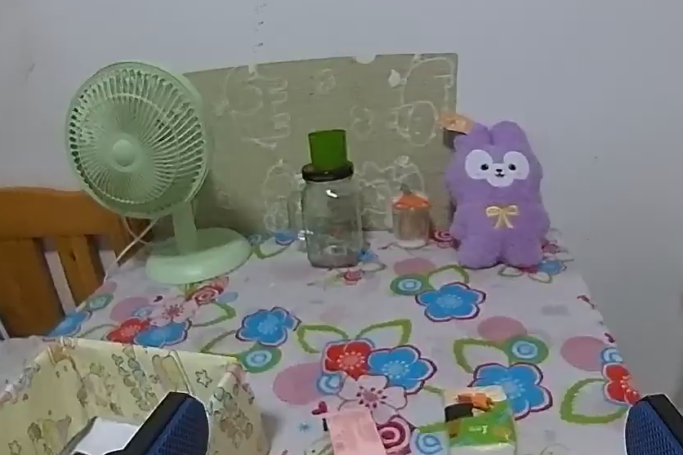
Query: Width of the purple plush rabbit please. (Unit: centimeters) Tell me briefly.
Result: Maybe 12.0 cm.
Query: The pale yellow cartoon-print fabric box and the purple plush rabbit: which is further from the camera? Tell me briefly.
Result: It's the purple plush rabbit.
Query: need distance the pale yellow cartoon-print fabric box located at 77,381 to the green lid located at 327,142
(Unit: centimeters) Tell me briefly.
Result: ~42.3 cm
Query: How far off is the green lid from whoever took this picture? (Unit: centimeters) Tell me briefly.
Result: The depth is 64.3 cm.
